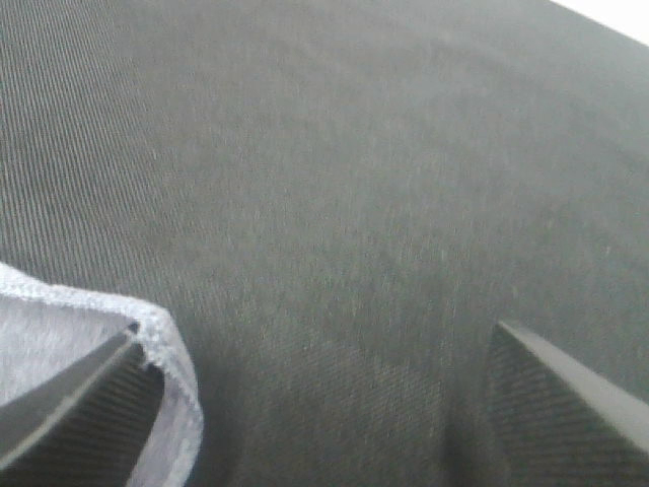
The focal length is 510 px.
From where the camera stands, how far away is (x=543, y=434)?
0.10m

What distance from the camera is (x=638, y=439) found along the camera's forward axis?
2.81 inches

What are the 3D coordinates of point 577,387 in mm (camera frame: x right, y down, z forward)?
(43, 28, 88)

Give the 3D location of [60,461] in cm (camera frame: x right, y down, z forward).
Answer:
(-3.9, 3.5, 7.6)

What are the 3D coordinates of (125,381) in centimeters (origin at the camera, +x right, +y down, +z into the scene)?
(-3.8, 3.0, 9.8)

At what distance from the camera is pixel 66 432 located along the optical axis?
7.7 centimetres

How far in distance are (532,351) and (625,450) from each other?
0.03 meters

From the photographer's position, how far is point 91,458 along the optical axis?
8.6 cm

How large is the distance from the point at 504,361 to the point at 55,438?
87 mm

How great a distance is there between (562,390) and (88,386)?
8.1cm

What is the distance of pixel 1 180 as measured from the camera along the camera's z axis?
18.8 centimetres

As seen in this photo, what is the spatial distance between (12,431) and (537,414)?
89 millimetres

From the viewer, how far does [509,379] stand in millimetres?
109

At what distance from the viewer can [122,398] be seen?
0.10 m

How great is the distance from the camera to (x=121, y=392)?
0.10 meters

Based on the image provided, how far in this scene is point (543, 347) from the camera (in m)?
0.10
